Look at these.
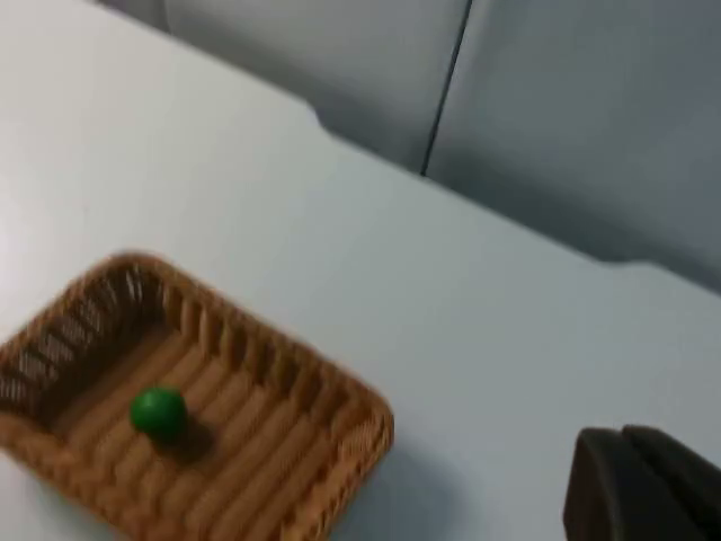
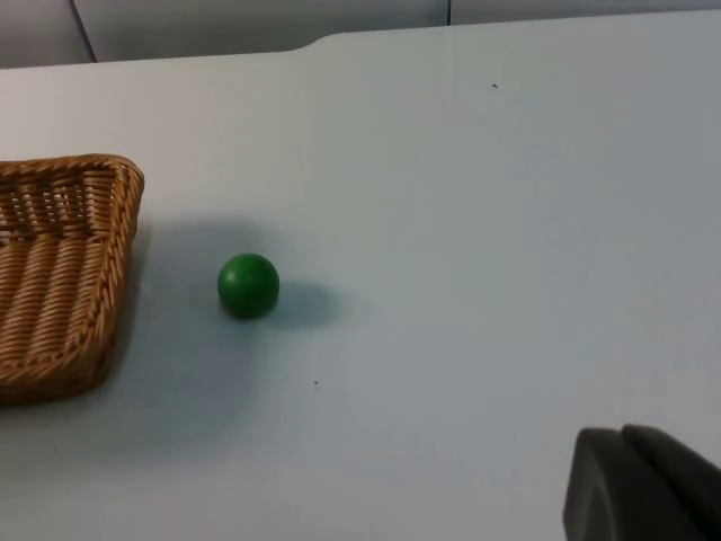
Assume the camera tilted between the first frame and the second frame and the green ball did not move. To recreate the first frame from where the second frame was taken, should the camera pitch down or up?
up
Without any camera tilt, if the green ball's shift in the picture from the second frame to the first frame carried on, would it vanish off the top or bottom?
bottom
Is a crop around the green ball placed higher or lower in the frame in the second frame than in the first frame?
higher
